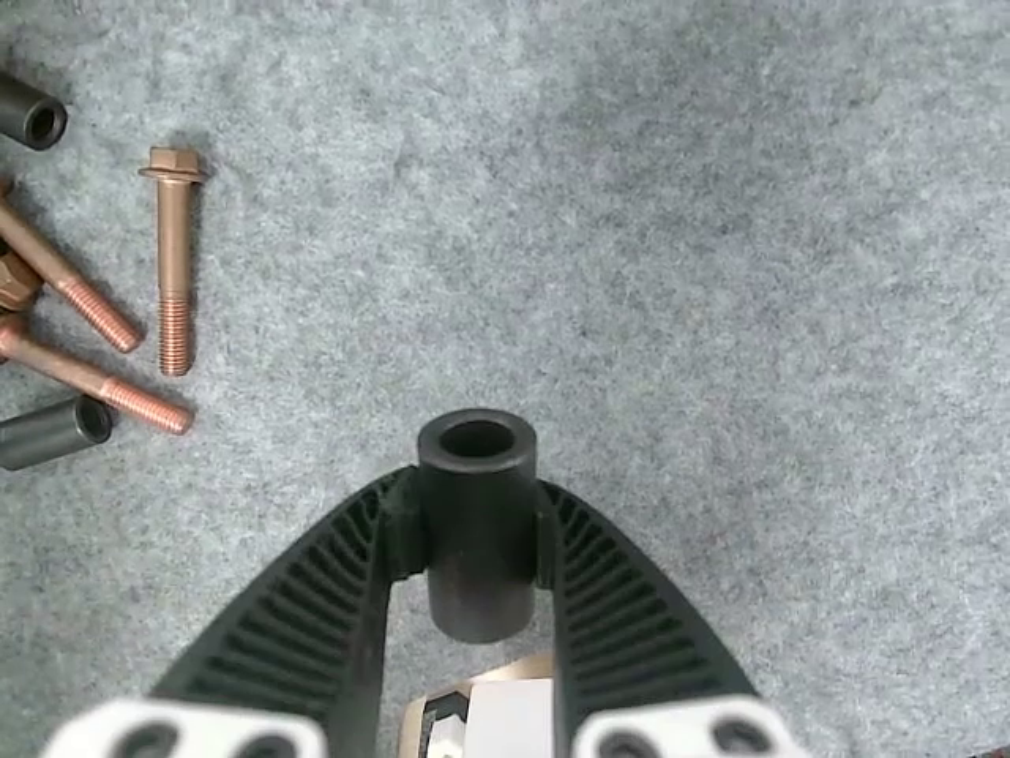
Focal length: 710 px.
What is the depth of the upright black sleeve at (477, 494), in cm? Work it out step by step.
Real size ≈ 4.3 cm
Edges: (477, 409), (477, 643)
Size in the image = 643 - 409 = 234 px
Distance from the camera = focal length × real size / size in the image = 710 × 4.3 / 234 = 13.0 cm
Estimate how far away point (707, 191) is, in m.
0.235
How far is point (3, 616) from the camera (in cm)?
26.8
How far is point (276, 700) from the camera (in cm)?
8.0
